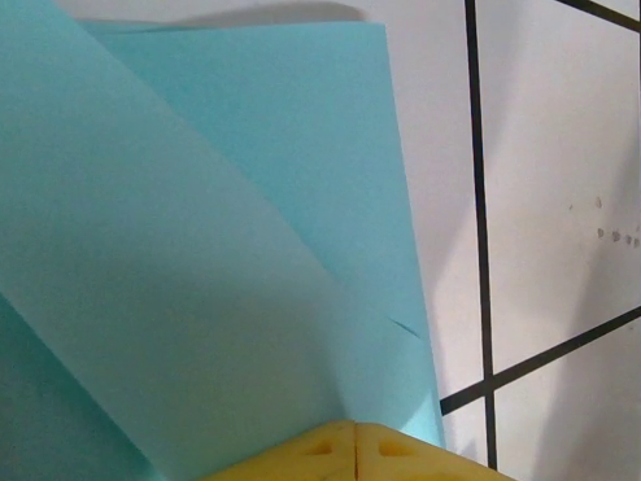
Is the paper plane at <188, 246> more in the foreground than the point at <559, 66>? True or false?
True
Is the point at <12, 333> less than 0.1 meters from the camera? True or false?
True
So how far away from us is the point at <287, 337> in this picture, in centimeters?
8 centimeters
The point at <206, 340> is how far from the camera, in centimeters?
8 centimeters
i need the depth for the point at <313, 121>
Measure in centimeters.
9 centimeters
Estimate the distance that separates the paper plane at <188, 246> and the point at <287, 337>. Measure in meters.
0.02 meters
